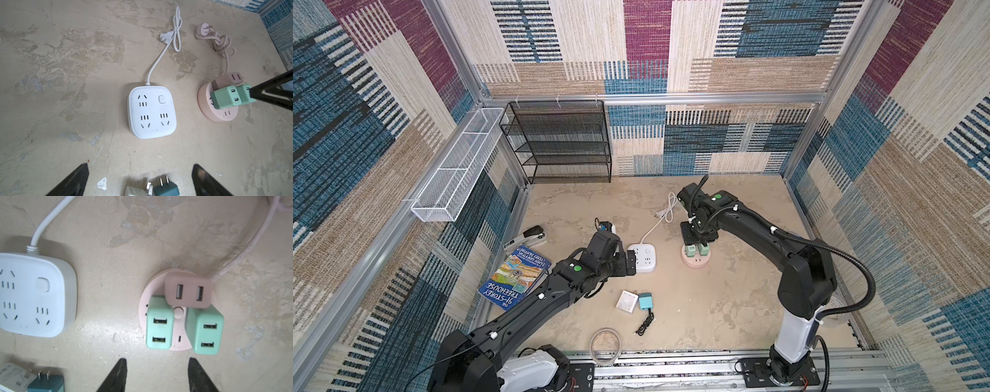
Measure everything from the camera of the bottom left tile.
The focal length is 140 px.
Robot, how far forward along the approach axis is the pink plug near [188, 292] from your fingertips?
About 46 millimeters
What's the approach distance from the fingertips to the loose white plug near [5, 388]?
About 60 millimeters
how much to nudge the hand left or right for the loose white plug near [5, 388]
Left by 219 millimeters
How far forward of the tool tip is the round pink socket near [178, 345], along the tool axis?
About 72 millimeters
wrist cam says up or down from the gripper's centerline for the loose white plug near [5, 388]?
Down
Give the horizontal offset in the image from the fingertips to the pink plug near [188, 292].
Right by 28 millimeters
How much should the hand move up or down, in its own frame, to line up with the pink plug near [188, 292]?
Up by 30 millimeters
